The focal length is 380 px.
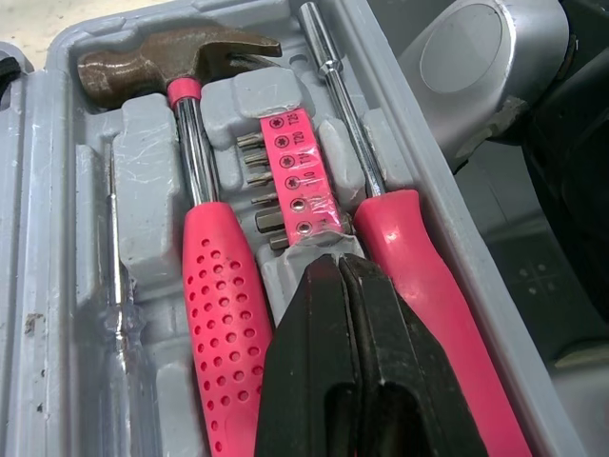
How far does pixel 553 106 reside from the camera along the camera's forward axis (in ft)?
0.707

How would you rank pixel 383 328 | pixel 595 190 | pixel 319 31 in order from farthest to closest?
pixel 595 190
pixel 319 31
pixel 383 328

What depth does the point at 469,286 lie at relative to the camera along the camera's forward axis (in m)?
0.100

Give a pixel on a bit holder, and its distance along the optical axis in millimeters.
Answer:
(290, 161), 114 millimeters

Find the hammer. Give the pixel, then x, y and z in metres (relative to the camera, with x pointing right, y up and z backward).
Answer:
(195,180), at (-0.035, 0.016, -0.119)

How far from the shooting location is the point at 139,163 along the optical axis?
11.8 cm

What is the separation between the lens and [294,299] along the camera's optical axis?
0.078 m

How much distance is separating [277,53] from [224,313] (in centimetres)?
9.3

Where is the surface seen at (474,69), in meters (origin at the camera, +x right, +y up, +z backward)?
(0.103, 0.099, -0.224)

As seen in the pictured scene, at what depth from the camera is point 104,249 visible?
110mm

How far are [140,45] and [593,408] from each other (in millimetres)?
270

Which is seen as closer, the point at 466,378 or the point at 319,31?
the point at 466,378

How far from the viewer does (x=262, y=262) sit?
109mm

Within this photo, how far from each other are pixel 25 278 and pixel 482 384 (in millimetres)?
119

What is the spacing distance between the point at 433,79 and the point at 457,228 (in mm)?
179

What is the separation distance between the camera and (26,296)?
9.8 centimetres

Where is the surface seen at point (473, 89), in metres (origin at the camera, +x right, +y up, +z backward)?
(0.103, 0.087, -0.225)

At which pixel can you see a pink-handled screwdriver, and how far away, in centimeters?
(428, 286), 9.4 centimeters

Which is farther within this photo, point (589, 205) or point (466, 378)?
point (589, 205)

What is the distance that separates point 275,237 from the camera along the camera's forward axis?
0.111 meters
